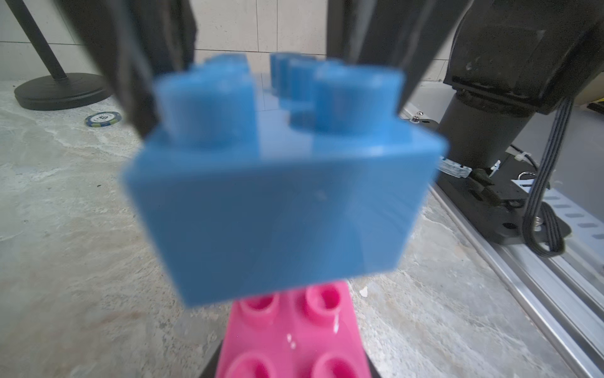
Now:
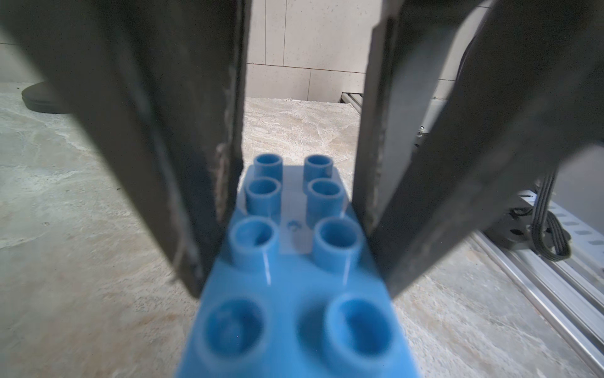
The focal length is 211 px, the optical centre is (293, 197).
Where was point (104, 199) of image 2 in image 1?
[84, 196]
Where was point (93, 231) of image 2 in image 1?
[69, 229]
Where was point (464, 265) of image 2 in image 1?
[448, 261]
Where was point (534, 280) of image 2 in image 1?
[523, 278]
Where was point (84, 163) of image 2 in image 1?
[68, 161]
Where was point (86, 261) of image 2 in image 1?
[59, 258]
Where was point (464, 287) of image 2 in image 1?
[445, 285]
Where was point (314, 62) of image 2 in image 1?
[310, 48]
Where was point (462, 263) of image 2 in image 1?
[446, 259]
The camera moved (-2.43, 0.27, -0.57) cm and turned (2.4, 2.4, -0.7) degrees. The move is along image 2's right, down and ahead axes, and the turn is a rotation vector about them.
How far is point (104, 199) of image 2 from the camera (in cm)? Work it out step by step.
In image 1: (84, 196)
Lens distortion: small
Corrected for the turn = (84, 196) rotated by (-2.4, -2.4, 0.7) degrees = (66, 202)
Shift in x = 66 - 104 = -38 px
Pixels from centre = 66 - 293 = -227 px
Depth = (focal length * move right - pixels from centre * move ahead) / shift = (211 * (-2.43) - (-227) * (-0.57)) / (-38) = (-512.73 - 129.39) / (-38) = -642.12 / (-38) = 16.9 cm
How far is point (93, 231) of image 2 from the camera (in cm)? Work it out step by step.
In image 1: (69, 229)
Lens distortion: small
Corrected for the turn = (69, 229) rotated by (-2.4, -2.4, 0.7) degrees = (47, 237)
Shift in x = 47 - 93 = -46 px
Pixels from centre = 47 - 293 = -246 px
Depth = (focal length * move right - pixels from centre * move ahead) / shift = (211 * (-2.43) - (-246) * (-0.57)) / (-46) = (-512.73 - 140.22) / (-46) = -652.95 / (-46) = 14.2 cm
